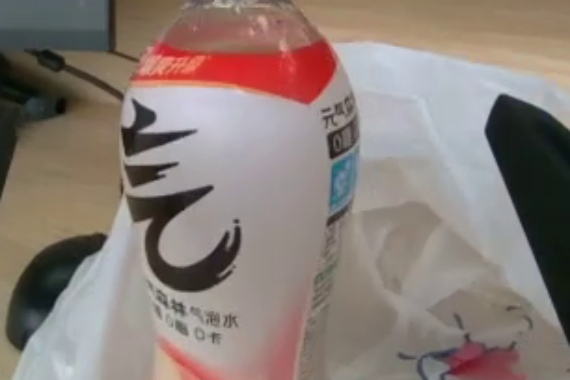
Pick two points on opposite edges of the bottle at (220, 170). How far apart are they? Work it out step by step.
Real span ≈ 5.7 cm
Endpoints: (123, 170), (354, 170)
Apparent span = 354 − 123 = 231 px
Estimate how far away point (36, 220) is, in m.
0.42
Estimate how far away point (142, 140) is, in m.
0.14
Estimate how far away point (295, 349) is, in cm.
16.3
